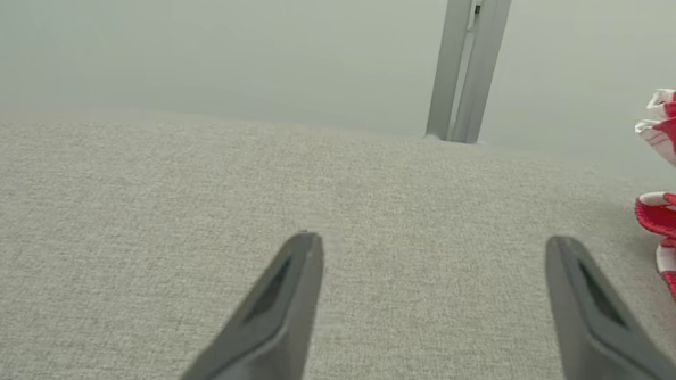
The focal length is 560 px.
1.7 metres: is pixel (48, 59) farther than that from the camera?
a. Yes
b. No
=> b
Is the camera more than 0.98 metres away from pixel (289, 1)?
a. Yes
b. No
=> b
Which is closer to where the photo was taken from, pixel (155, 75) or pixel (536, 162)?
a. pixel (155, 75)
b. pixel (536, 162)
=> b
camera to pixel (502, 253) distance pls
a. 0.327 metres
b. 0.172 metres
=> a
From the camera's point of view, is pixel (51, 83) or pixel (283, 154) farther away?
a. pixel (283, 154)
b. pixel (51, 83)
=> b
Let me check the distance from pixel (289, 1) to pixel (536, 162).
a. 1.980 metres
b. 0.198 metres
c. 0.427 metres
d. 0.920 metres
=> c
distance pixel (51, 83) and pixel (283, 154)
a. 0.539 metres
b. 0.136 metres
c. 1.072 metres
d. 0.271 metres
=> a
